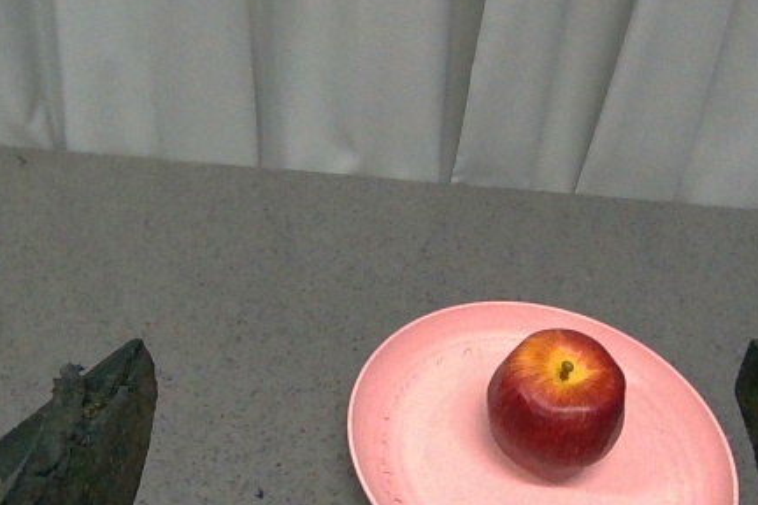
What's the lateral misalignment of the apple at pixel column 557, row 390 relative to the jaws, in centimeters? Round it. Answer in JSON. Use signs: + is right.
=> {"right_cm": 9}
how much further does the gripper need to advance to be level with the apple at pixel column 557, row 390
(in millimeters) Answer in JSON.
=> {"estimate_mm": 211}
